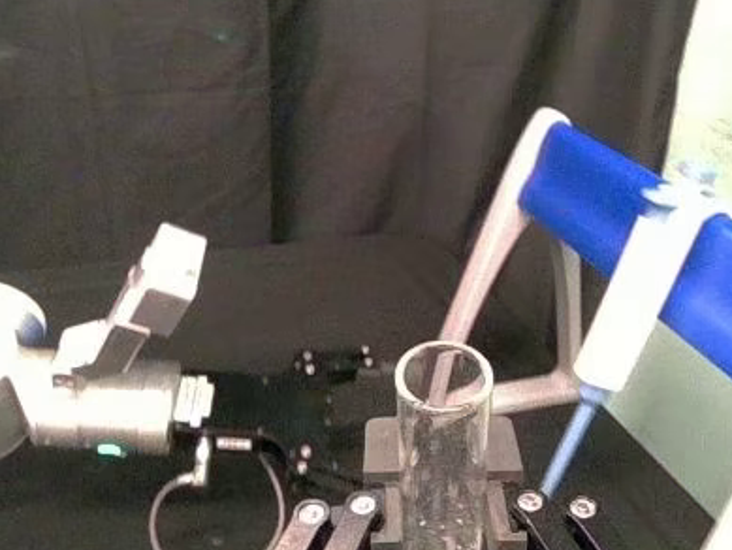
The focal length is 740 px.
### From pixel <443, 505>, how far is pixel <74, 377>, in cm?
Approximately 31.4 cm

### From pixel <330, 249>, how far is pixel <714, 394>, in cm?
Approximately 51.0 cm

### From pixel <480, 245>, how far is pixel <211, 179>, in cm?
Approximately 36.8 cm

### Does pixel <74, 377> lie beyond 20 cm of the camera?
Yes

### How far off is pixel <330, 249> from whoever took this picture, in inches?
Approximately 35.3 in

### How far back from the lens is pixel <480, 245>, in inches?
Approximately 22.8 in

